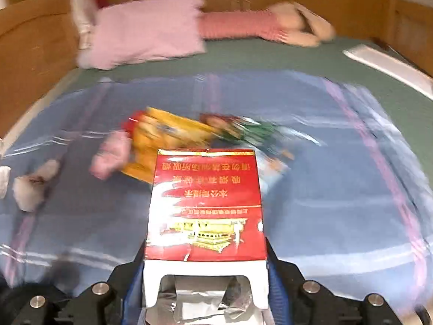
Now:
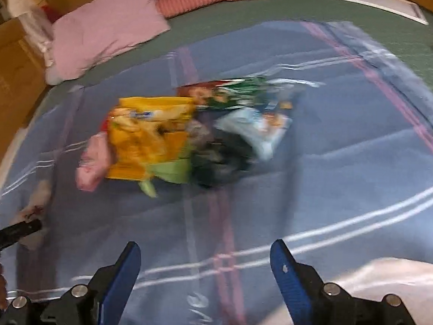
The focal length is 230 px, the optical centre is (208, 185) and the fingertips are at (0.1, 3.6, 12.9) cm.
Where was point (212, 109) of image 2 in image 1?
[226, 141]
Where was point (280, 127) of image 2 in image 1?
[278, 172]
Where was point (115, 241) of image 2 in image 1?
[115, 230]
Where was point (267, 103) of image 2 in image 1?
[273, 148]
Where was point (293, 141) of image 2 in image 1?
[286, 186]
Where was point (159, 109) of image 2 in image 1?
[182, 128]
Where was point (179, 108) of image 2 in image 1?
[198, 132]
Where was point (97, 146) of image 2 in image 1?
[119, 143]
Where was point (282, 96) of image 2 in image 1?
[287, 146]
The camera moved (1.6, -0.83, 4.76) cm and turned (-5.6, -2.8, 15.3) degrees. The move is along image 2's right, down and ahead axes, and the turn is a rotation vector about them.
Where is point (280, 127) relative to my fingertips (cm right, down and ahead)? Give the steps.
In image 1: (278, 172)
Lens distortion: small
Corrected for the turn = (278, 172) rotated by (5.6, 2.8, -15.3) degrees = (282, 129)
Shift in x = 282 - 280 = 2 px, too small to triangulate
Estimated depth ≈ 27.5 cm
Right of the camera ≈ 9.1 cm
Down from the camera ≈ -7.3 cm
From the fingertips = (right, down, depth) - fingertips = (9.1, -7.3, 27.5) - (0.1, 3.6, 12.9) = (9.0, -10.9, 14.6) cm
Is that point where the fingertips would close? no
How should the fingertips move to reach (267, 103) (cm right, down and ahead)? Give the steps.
In image 1: (273, 148)
Lens distortion: small
Corrected for the turn = (273, 148) rotated by (5.6, 2.8, -15.3) degrees = (271, 106)
Shift in x = 271 - 267 = 4 px, too small to triangulate
Estimated depth ≈ 30.6 cm
Right of the camera ≈ 8.5 cm
Down from the camera ≈ -11.7 cm
From the fingertips = (right, down, depth) - fingertips = (8.5, -11.7, 30.6) - (0.1, 3.6, 12.9) = (8.4, -15.3, 17.7) cm
Is that point where the fingertips would close? no
